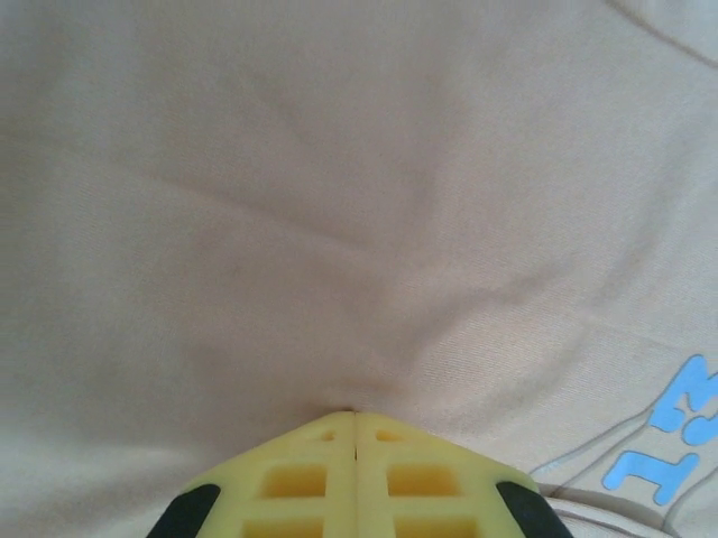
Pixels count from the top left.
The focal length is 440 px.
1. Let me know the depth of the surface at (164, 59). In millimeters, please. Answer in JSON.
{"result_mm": 72}
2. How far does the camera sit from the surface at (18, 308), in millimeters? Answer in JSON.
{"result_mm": 78}
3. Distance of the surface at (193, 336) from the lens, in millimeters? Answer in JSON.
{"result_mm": 86}
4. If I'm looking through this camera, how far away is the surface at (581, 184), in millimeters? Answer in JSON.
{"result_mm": 93}
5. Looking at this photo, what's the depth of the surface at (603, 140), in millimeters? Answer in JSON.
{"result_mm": 91}
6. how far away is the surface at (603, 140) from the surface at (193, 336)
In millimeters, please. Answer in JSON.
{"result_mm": 93}
